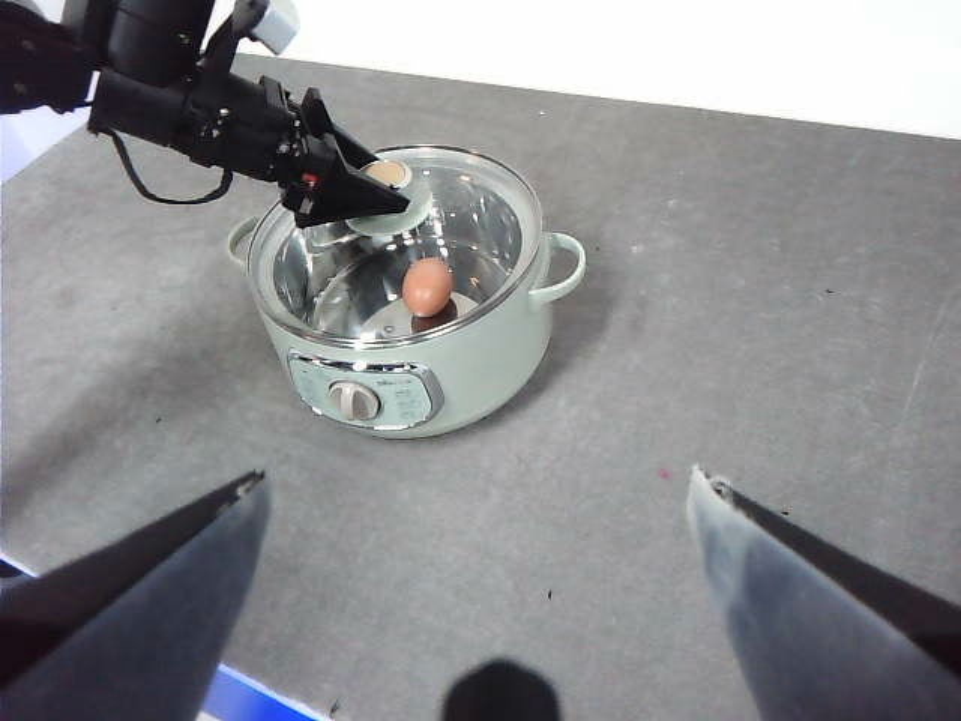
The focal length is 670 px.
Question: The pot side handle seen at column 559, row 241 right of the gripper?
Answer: Yes.

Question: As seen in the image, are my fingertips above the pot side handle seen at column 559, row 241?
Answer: No.

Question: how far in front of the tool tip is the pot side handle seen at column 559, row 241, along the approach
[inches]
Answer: Approx. 16.8 inches.

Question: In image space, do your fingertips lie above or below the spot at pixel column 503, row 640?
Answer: Above.

